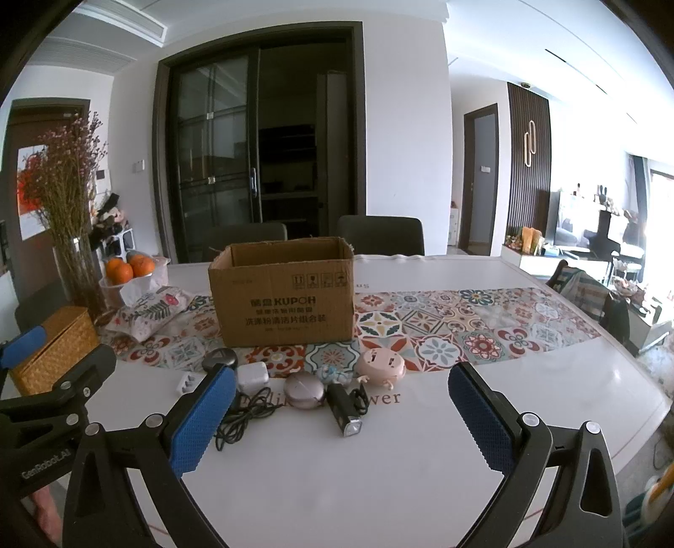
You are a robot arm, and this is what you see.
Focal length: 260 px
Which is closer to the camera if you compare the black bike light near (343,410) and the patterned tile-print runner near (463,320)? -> the black bike light
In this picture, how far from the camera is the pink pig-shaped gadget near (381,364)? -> 343 millimeters
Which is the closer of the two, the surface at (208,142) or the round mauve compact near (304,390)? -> the round mauve compact near (304,390)
